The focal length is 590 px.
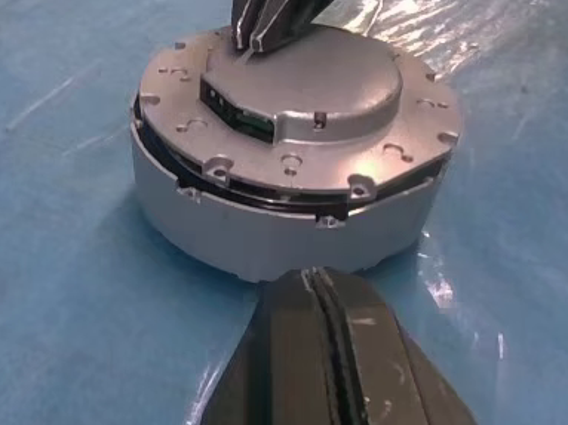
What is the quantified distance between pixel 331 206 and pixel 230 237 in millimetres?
27

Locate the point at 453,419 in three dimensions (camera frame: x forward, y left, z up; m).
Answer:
(0.066, -0.019, -0.024)

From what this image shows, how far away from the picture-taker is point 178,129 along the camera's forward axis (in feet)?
0.500

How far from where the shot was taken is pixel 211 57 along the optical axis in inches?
6.56

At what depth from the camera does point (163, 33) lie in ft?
0.913

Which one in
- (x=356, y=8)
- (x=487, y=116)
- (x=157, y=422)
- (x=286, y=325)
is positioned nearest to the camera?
(x=286, y=325)

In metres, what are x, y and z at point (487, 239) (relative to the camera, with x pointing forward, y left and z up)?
(0.197, -0.068, -0.009)

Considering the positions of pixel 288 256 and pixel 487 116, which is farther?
pixel 487 116

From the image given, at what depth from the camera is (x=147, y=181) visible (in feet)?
0.511

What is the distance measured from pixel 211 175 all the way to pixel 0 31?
0.612 ft

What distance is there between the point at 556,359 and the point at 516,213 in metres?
0.061

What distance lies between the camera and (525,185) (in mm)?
221

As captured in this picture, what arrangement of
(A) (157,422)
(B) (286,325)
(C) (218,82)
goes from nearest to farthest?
(B) (286,325) < (A) (157,422) < (C) (218,82)

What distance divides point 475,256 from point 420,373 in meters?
0.128

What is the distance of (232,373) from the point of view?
0.072 meters

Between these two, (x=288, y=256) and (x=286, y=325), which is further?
(x=288, y=256)

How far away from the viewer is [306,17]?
17.6cm

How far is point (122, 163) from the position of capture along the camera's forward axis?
8.00 inches

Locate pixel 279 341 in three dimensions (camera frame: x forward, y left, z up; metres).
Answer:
(0.073, 0.001, -0.017)

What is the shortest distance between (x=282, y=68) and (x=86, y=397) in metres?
0.102

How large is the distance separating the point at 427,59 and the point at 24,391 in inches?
9.14

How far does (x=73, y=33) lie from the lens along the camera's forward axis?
0.890 ft

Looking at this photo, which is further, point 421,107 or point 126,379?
point 421,107
